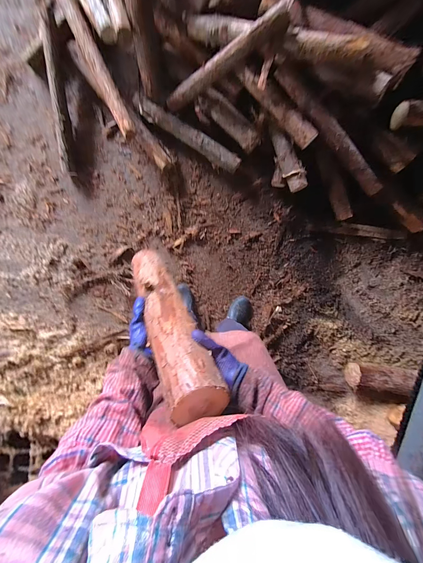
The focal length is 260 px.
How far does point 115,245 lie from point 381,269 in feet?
4.402

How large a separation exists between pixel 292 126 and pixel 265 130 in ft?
0.461

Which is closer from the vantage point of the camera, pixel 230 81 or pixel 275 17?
pixel 275 17

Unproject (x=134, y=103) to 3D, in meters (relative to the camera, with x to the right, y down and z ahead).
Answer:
(-0.322, -0.745, 1.076)

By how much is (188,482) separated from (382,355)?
1.536 metres

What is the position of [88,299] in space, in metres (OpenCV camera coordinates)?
(-0.616, 0.092, 1.290)

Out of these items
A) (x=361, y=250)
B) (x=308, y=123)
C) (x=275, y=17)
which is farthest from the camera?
(x=361, y=250)

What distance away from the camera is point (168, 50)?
1004mm

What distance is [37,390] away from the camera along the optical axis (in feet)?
4.562

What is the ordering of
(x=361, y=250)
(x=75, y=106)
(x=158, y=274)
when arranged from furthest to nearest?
(x=361, y=250), (x=75, y=106), (x=158, y=274)

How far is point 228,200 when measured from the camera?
48.06 inches

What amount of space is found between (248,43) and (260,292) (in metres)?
0.979

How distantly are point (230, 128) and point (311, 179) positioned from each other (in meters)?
0.421

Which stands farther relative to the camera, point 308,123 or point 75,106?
point 75,106

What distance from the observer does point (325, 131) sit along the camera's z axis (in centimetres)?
99.8

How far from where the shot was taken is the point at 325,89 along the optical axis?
0.960m

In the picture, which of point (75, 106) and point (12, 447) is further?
point (12, 447)

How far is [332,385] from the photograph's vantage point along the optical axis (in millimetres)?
1444

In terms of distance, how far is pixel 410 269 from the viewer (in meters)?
1.316

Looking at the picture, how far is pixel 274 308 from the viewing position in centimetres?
131.0

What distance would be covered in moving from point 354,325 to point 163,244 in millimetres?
1090

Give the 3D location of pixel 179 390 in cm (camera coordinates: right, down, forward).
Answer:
(-4.7, 16.1, 38.0)

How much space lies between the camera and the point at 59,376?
1.364m
